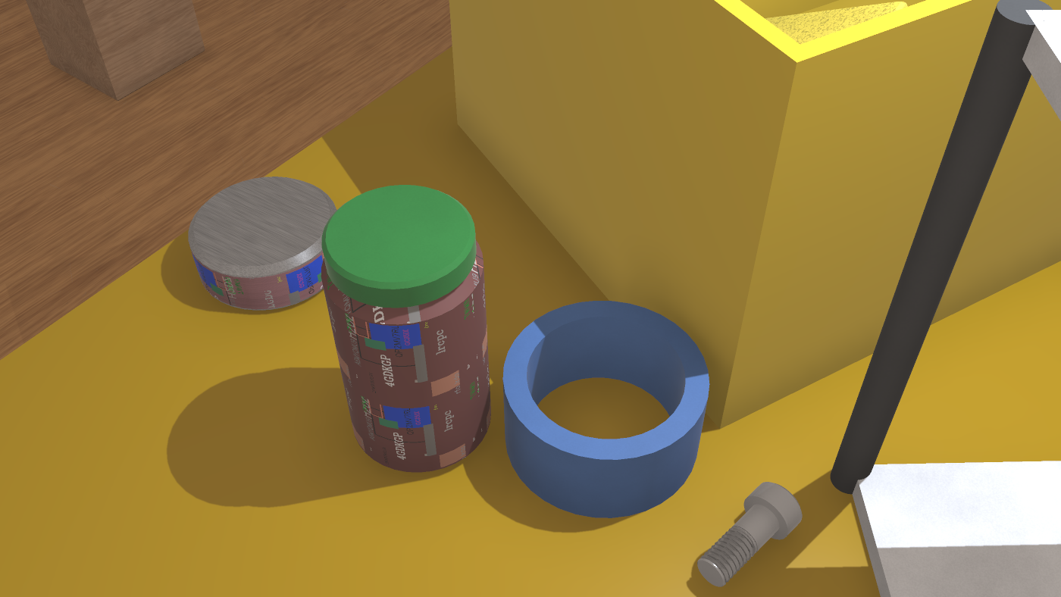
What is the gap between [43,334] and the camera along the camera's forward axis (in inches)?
22.94

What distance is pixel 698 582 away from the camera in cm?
47.5

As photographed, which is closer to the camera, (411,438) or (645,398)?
(411,438)

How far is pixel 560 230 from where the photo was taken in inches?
24.62

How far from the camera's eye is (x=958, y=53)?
16.74 inches

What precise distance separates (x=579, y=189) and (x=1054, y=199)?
0.840ft

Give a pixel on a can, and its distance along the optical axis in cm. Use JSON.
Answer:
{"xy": [261, 242], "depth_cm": 58.3}

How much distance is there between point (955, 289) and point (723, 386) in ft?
0.51

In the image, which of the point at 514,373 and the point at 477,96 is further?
the point at 477,96

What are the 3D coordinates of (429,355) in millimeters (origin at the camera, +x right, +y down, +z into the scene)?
(-44, 25, 451)

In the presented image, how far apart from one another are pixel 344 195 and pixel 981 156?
0.41m

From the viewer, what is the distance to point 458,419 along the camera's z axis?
1.615 feet

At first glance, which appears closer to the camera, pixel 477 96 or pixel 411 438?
pixel 411 438

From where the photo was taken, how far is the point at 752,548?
1.540ft

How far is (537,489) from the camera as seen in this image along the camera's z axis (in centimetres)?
50.4

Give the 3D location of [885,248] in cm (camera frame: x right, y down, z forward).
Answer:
(17.1, -2.4, 50.0)

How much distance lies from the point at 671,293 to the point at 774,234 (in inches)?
3.70

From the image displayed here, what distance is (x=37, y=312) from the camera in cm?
172.3
